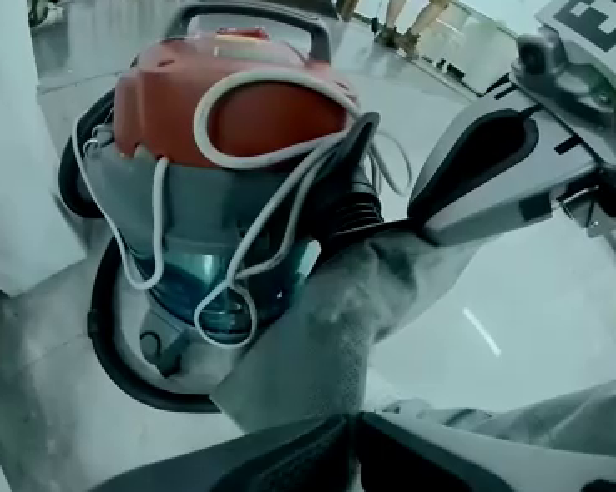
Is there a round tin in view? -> No.
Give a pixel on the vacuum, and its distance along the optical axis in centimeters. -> x=226, y=124, 16 cm
